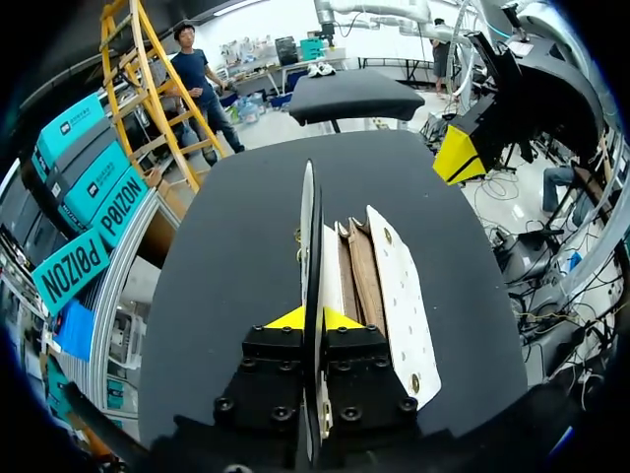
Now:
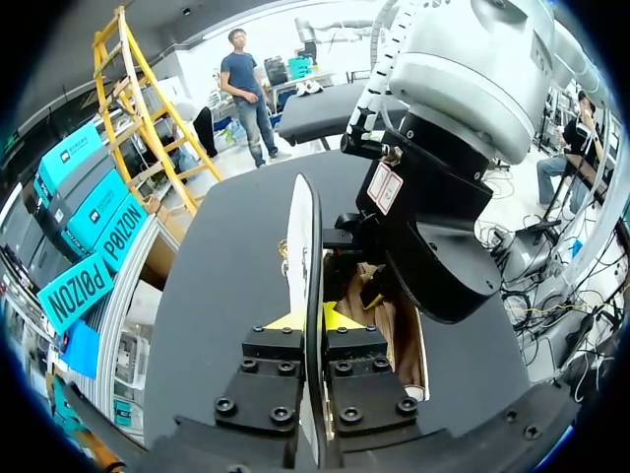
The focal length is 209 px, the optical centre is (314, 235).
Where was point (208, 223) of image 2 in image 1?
[211, 200]
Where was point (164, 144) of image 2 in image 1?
[169, 118]
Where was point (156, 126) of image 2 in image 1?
[161, 100]
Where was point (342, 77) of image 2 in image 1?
[353, 62]
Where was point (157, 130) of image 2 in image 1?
[163, 104]
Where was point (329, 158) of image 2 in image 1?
[340, 141]
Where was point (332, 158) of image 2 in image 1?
[343, 141]
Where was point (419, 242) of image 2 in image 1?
moved
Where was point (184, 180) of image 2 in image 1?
[187, 155]
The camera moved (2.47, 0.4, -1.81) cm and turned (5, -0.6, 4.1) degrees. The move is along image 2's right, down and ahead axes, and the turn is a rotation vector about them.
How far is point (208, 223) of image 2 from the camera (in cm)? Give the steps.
In image 1: (211, 200)
Lens distortion: too large to triangulate
Estimated depth ≈ 55.6 cm
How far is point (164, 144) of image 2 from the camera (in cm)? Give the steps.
In image 1: (169, 118)
Lens distortion: too large to triangulate
Estimated depth ≈ 260.8 cm
